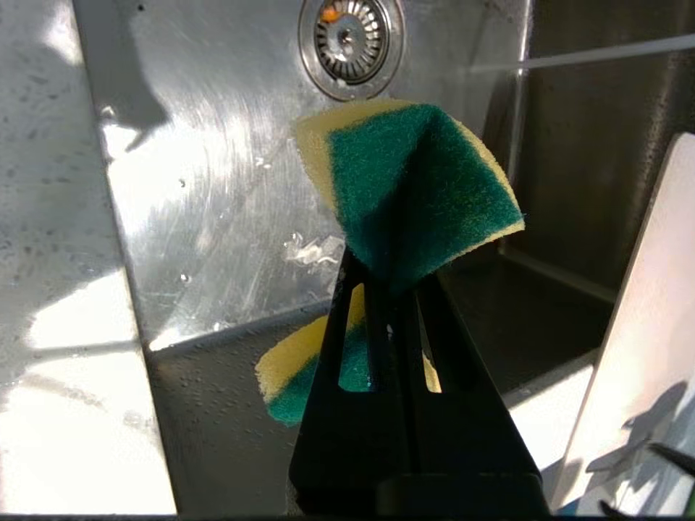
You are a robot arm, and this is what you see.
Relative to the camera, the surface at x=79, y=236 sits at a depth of 17 centimetres.
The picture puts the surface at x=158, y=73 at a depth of 36 centimetres.
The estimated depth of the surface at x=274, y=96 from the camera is 42 centimetres.
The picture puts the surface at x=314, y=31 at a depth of 42 centimetres.
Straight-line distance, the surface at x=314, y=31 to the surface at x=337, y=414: 41 centimetres.
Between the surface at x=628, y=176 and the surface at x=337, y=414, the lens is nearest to the surface at x=337, y=414.
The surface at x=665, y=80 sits 45 centimetres from the camera.
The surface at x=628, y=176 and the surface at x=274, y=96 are 37 centimetres apart.
